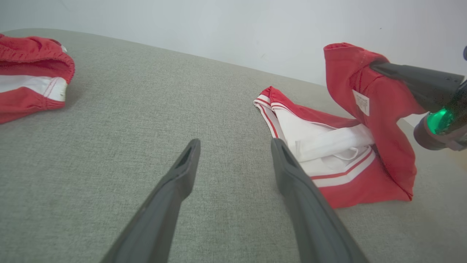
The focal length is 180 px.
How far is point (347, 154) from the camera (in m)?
0.245
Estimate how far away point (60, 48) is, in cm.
17.5
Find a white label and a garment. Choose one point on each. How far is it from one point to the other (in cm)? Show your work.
White label: pixel (362, 99), depth ≈ 21.2 cm
Garment: pixel (42, 81), depth ≈ 16.8 cm
Difference across the image ≈ 34.9 cm
Depth difference = 21.2 - 16.8 = 4.4 cm
Total distance = √(difference across the image² + depth difference²) = √(34.9² + 4.4²) = 35.2 cm
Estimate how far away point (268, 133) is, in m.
0.252
